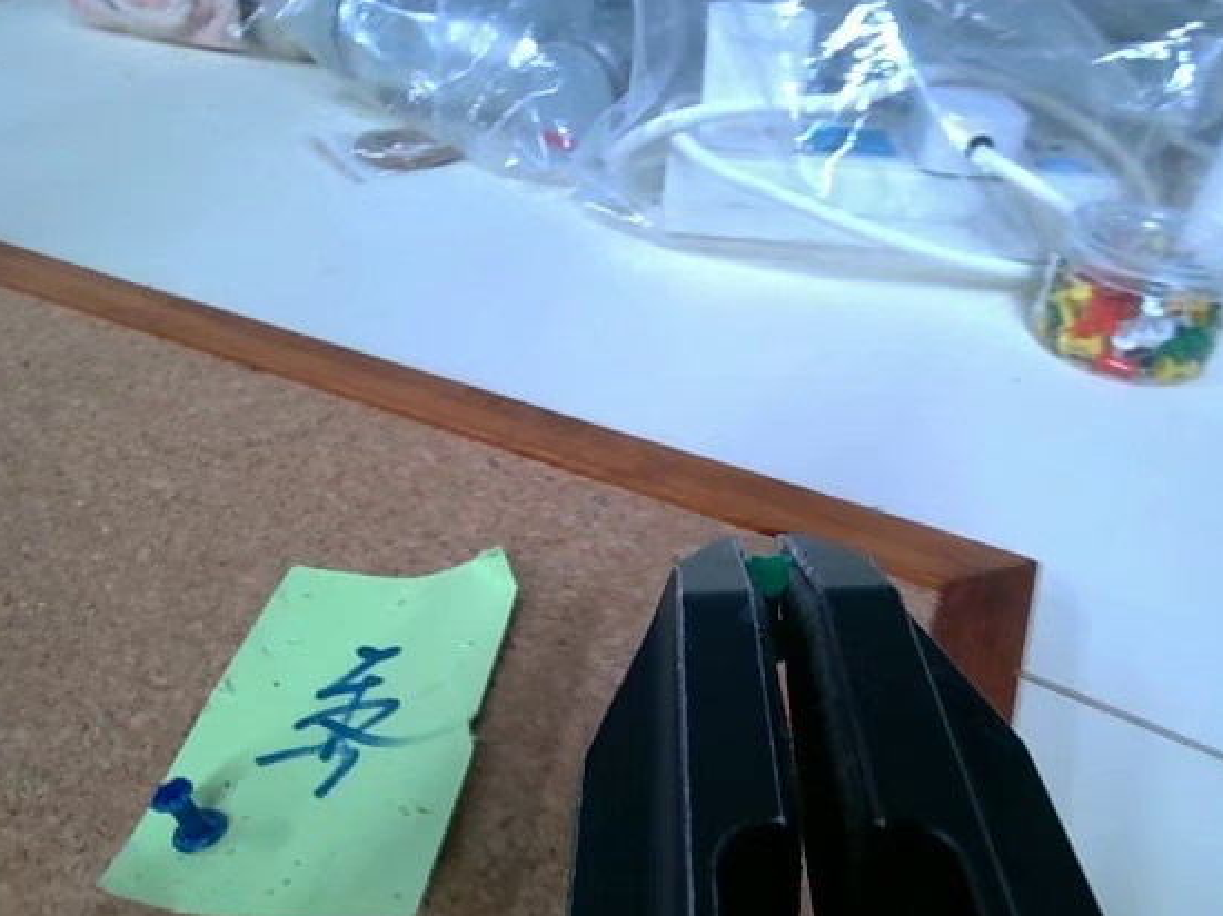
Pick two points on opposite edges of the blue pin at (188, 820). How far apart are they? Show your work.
Real size ≈ 1.2 cm
Edges: (157, 789), (212, 844)
Apparent size = sqrt((212 - 157)^2 + (844 - 789)^2) = 78 px
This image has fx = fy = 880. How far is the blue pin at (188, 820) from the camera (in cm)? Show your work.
Depth = focal length * real size / apparent size = 880 * 1.2 / 78 = 13.5 cm
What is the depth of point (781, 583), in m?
0.087
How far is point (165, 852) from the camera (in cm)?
13.2
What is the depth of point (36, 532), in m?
0.182
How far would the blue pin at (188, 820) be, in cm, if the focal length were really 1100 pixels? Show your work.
Depth = focal length * real size / apparent size = 1100 * 1.2 / 78 = 16.9 cm
